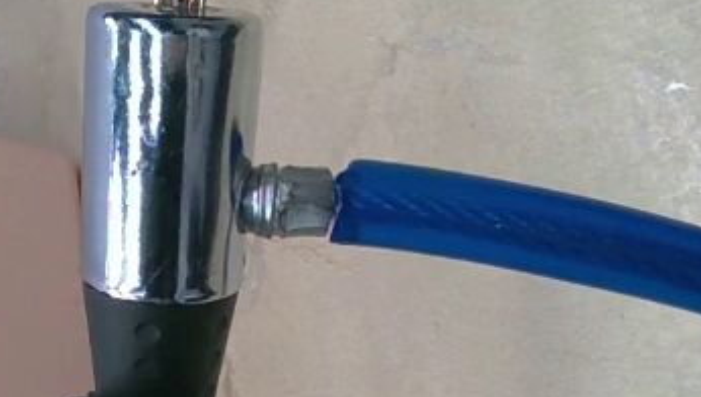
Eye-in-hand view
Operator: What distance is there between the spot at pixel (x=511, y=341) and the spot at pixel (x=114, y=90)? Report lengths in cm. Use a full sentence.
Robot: The segment joining the spot at pixel (x=511, y=341) and the spot at pixel (x=114, y=90) has a length of 21.2 centimeters.
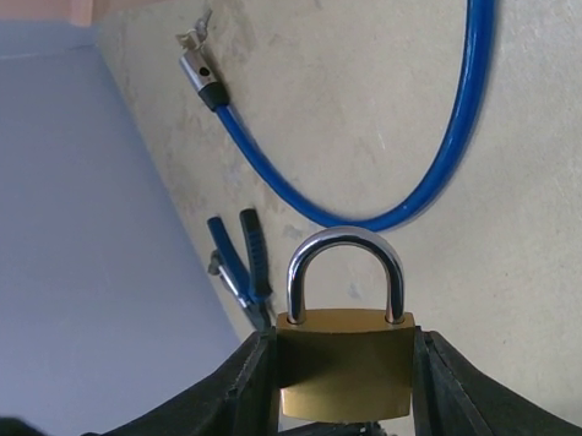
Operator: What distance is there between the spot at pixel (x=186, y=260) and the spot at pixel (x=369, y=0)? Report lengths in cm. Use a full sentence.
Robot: The segment joining the spot at pixel (x=186, y=260) and the spot at pixel (x=369, y=0) has a length of 54.3 centimeters.
